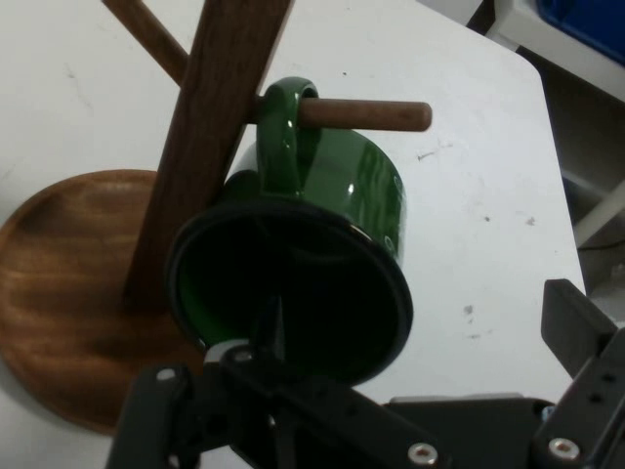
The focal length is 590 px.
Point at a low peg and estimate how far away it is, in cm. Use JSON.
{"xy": [362, 114], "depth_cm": 19.5}
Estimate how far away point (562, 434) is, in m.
0.095
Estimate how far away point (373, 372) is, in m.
0.223
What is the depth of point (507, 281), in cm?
42.9
